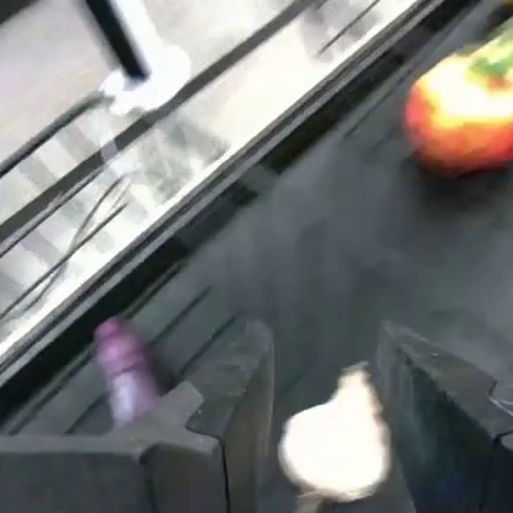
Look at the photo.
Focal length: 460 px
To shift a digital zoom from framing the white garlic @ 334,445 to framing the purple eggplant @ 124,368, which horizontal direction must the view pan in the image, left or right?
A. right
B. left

B

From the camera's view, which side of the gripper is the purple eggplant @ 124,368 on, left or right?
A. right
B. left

B

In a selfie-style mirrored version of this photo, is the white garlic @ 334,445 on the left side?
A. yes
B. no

A

